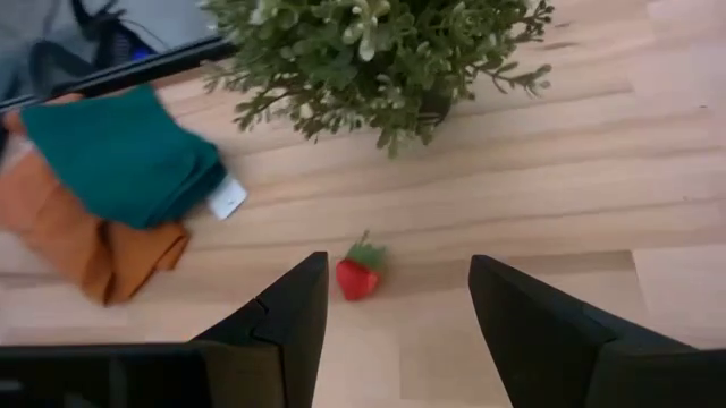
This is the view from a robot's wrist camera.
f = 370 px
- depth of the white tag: 36 cm.
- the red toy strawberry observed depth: 26 cm.
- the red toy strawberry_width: 4 cm.
